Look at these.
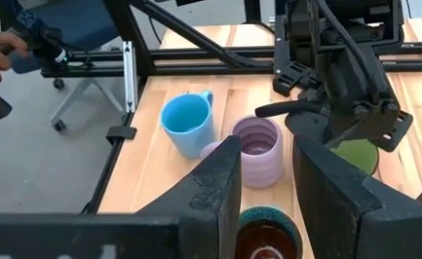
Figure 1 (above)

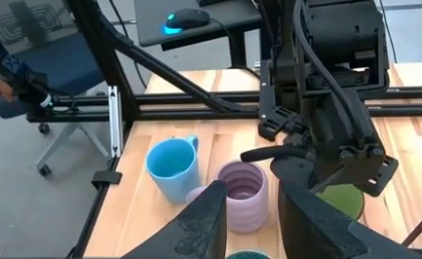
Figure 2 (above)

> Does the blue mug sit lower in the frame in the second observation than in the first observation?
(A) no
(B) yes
B
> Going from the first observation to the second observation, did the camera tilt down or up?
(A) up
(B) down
A
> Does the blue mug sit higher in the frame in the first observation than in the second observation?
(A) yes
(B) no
A
